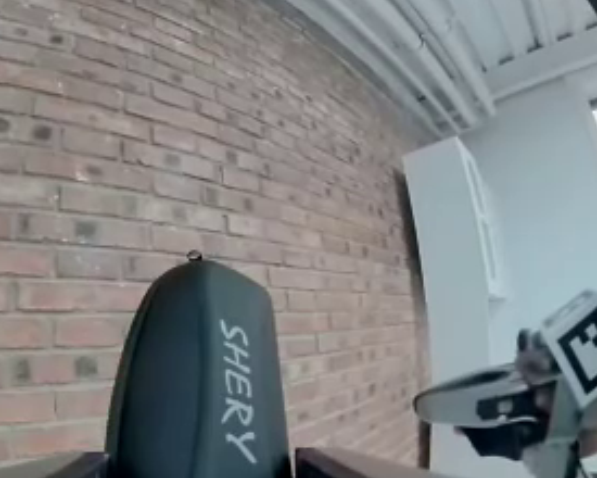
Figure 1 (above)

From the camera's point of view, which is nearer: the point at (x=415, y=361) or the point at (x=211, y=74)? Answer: The point at (x=211, y=74)
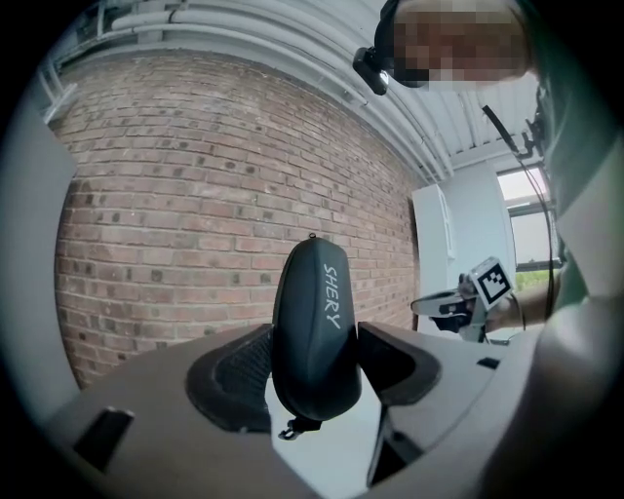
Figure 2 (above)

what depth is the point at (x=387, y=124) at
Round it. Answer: 110 centimeters
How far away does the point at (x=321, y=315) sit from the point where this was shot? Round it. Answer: 10 centimeters
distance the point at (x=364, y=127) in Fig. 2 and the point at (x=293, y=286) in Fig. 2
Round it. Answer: 151 centimeters
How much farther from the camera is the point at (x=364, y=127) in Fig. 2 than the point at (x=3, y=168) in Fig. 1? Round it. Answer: 63 centimeters
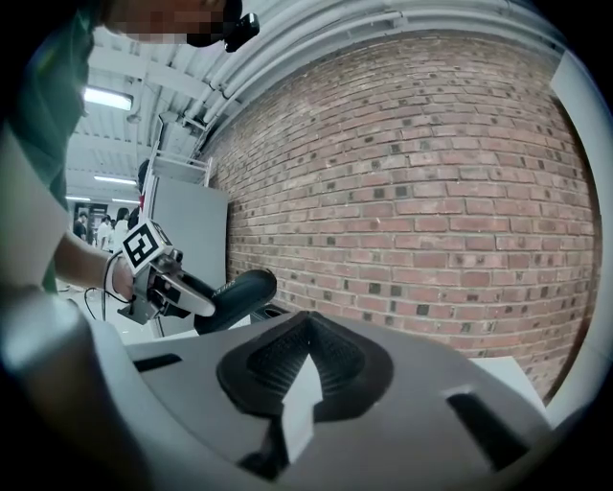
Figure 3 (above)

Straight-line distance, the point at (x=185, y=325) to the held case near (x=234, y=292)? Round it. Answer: 104 centimeters
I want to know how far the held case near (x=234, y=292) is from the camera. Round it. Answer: 21 centimeters
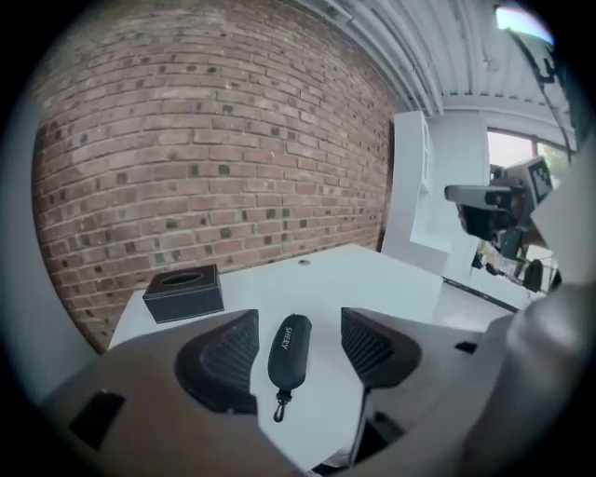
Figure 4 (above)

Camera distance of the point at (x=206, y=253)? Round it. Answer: 48 centimeters
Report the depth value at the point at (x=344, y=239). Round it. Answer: 97 centimeters
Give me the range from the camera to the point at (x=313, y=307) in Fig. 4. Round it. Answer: 39 centimeters
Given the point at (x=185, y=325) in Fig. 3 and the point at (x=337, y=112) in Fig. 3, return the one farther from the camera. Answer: The point at (x=185, y=325) in Fig. 3
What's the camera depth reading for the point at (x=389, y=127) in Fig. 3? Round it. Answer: 45 centimeters
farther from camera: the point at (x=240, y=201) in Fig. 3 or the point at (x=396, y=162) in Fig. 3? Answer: The point at (x=240, y=201) in Fig. 3
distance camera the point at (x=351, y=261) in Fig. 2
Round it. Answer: 76 centimeters
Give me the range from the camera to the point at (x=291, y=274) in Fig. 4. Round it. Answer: 57 centimeters
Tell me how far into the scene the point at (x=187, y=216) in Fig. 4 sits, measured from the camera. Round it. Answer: 41 centimeters
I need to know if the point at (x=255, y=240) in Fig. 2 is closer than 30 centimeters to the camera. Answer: No
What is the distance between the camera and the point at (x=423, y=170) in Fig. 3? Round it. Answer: 39 centimeters
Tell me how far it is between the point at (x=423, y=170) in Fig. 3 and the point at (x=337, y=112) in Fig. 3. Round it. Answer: 50 centimeters
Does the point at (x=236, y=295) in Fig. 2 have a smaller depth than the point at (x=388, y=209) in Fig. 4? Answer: Yes
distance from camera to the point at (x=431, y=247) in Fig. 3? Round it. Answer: 39 centimeters
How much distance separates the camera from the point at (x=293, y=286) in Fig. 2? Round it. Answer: 11 centimeters
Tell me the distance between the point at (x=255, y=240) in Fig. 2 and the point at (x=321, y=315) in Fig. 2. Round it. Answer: 47 centimeters
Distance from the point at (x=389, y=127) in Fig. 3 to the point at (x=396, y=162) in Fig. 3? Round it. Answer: 17 centimeters
